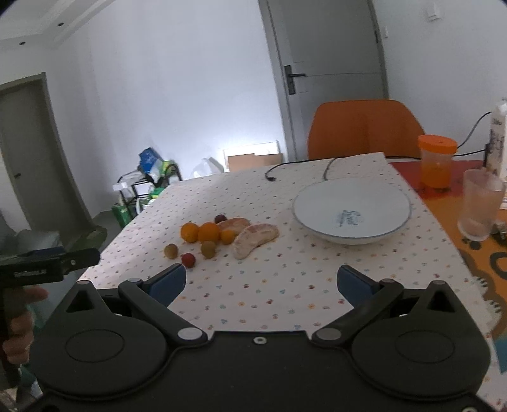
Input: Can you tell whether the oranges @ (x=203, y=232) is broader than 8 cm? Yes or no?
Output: no
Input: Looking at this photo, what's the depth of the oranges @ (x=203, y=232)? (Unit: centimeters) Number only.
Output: 40.5
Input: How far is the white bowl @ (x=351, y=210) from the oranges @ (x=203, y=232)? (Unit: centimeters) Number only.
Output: 27.4
